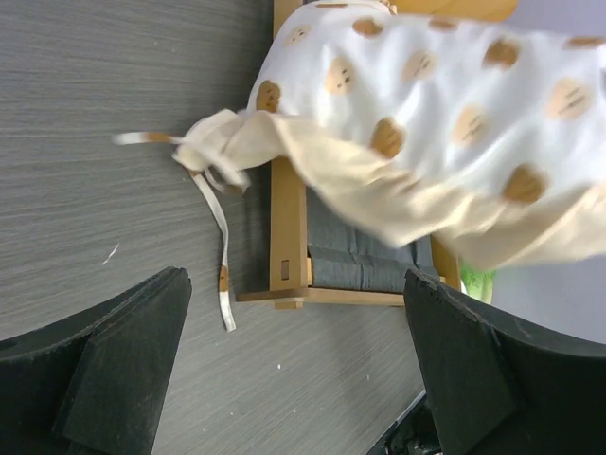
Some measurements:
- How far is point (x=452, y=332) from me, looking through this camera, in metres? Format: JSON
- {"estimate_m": 0.102}
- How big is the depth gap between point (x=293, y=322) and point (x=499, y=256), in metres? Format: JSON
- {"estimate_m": 0.127}
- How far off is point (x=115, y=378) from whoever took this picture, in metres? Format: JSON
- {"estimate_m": 0.090}
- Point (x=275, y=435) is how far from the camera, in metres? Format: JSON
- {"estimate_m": 0.443}
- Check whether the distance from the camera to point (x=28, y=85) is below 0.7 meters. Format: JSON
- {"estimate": true}
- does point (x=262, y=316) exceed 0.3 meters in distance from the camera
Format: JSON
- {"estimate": true}
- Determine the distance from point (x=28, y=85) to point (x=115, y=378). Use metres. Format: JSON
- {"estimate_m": 0.345}
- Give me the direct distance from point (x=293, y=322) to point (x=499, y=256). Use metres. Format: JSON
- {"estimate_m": 0.262}
